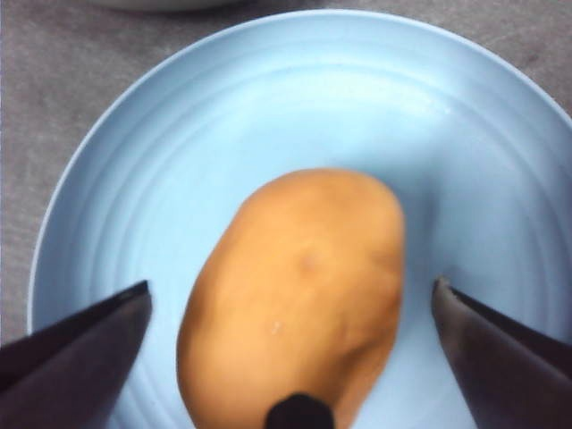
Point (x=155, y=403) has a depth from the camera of 15 cm.
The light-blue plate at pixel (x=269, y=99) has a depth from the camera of 16 cm.
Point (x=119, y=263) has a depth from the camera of 16 cm.
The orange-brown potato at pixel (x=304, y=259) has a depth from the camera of 10 cm.
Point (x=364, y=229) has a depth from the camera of 10 cm.
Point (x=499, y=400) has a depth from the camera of 10 cm.
